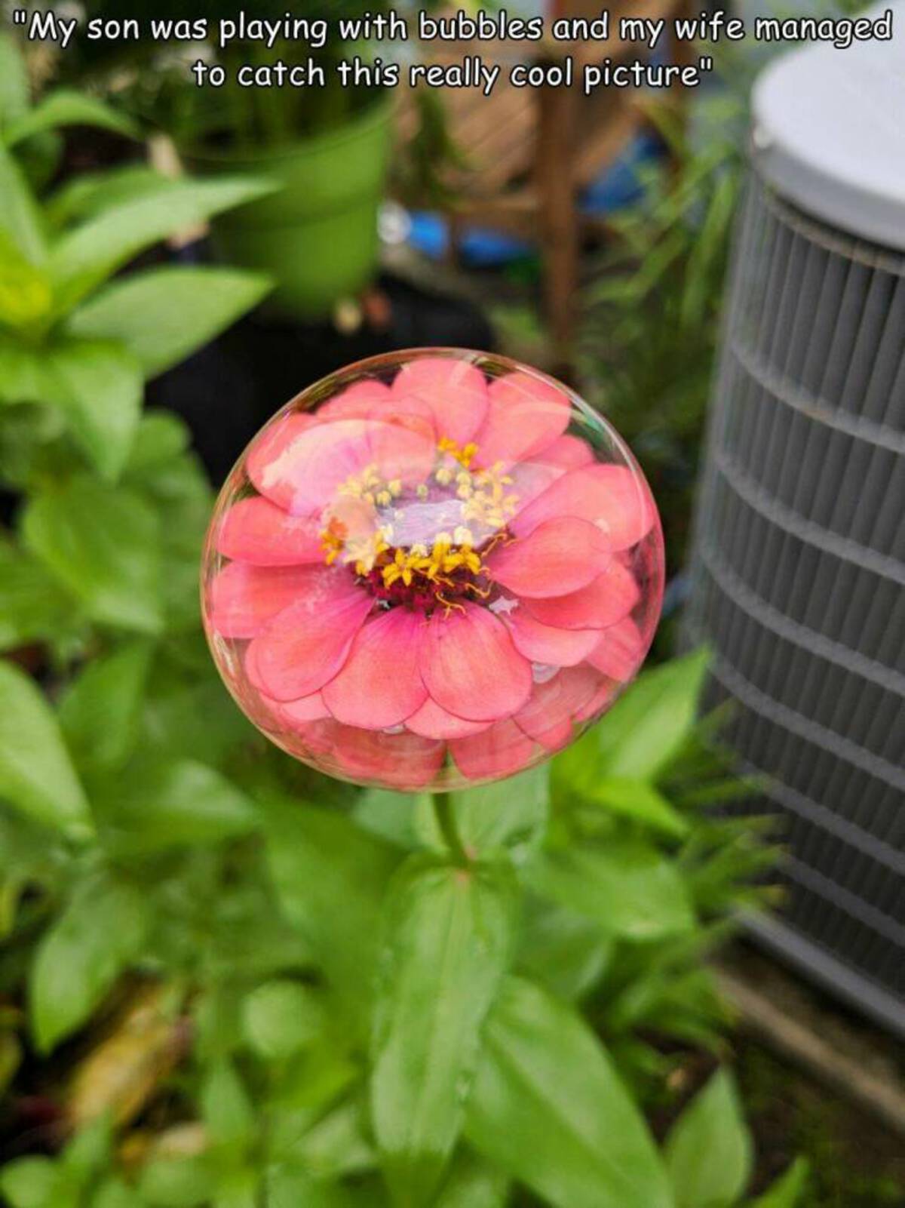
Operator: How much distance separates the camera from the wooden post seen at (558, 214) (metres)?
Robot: 1.41 m.
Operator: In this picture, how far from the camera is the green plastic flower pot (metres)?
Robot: 1.18 m.
